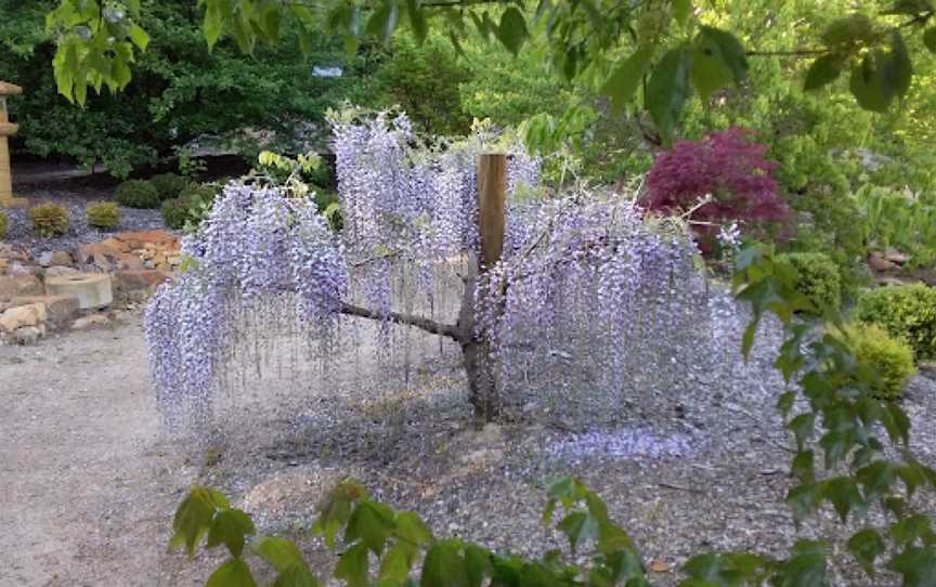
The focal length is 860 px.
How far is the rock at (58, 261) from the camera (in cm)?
772.3
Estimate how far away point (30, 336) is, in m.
6.254
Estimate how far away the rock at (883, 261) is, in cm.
902.7
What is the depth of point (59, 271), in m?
7.359
